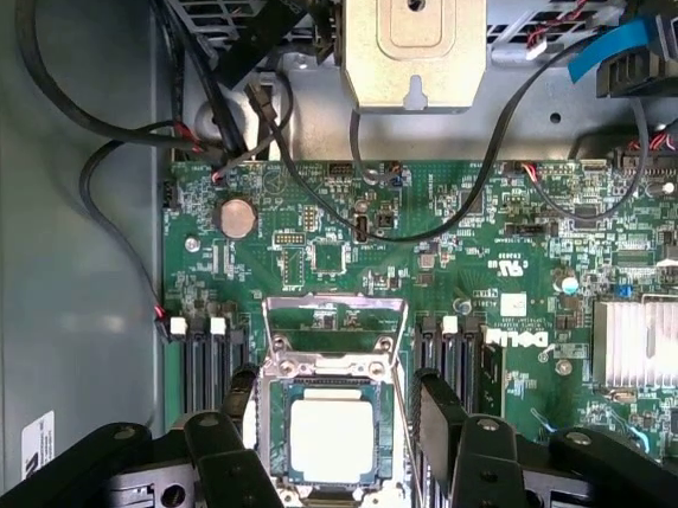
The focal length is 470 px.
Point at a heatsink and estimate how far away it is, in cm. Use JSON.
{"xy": [637, 346], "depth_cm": 23.0}
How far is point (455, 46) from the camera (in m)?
0.159
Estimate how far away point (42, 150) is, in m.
0.147
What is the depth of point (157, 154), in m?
0.243
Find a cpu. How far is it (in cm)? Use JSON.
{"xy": [331, 439], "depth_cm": 24.2}
